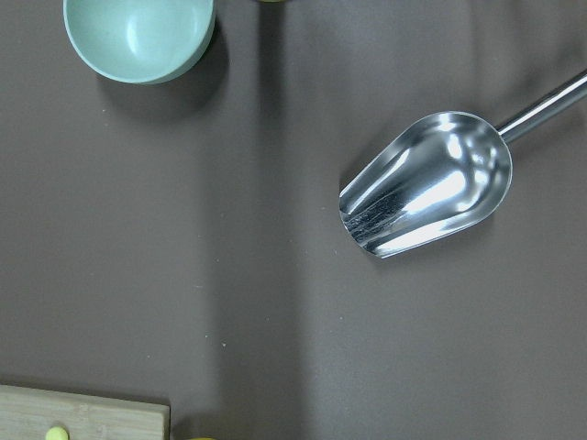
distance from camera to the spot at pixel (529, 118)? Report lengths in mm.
Around 334 mm
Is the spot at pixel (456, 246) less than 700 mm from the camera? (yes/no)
Yes
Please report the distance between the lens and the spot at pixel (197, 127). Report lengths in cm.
Around 41.4 cm
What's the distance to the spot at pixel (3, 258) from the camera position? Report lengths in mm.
Around 444 mm
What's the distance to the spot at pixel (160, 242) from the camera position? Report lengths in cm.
Around 42.2 cm
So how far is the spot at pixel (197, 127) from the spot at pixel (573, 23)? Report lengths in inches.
Around 13.8 in
